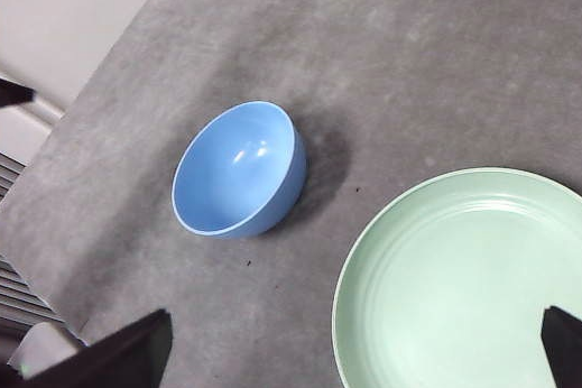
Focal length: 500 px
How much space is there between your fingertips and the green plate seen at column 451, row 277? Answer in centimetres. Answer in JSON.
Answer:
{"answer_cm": 25}
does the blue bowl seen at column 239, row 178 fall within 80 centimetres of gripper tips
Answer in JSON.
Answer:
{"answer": true}
